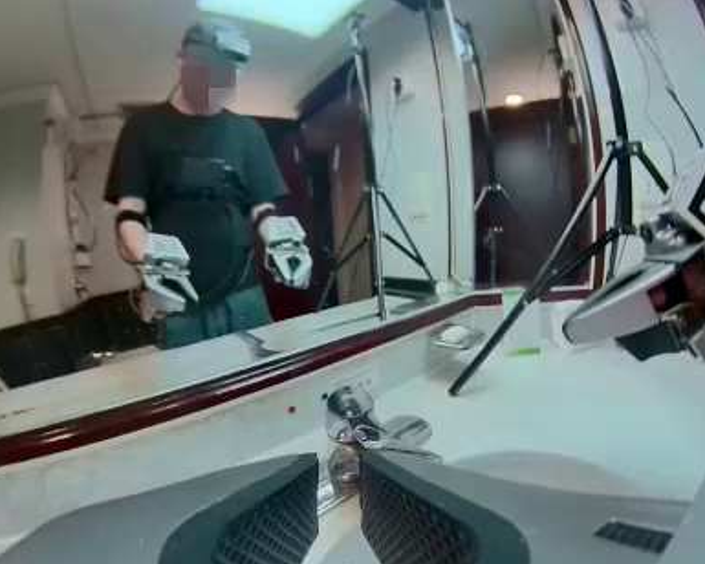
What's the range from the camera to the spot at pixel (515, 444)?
30.9 centimeters
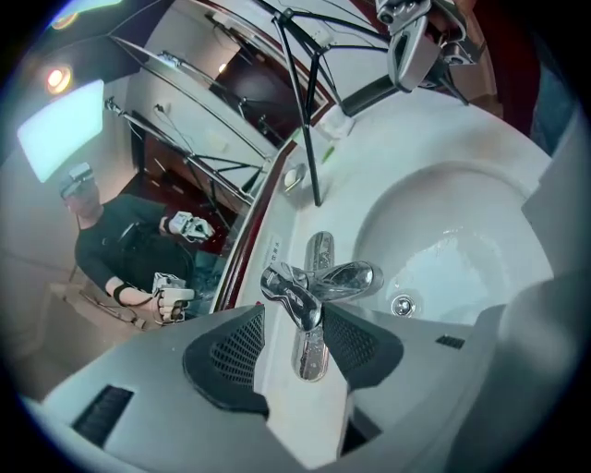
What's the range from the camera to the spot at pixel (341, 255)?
24.2 centimeters
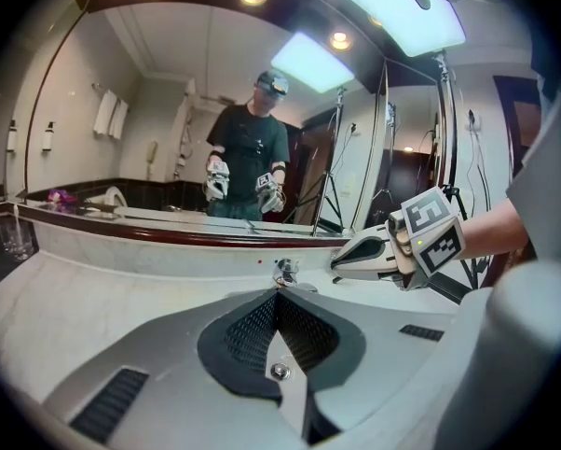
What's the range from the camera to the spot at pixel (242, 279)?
37.8 centimeters
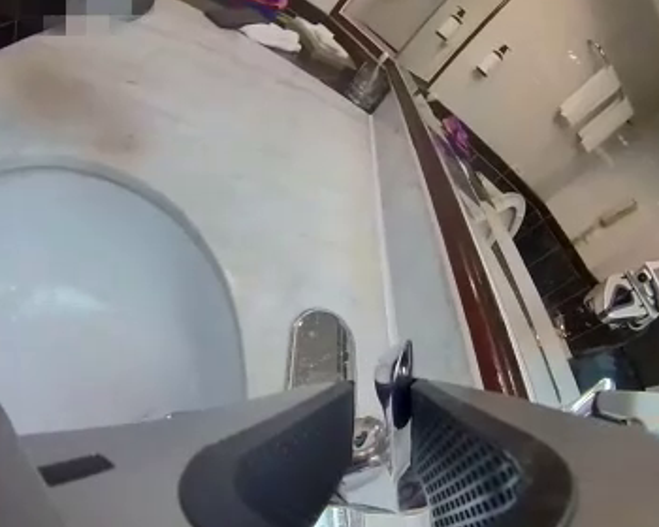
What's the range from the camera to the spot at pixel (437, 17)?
88.5 centimeters
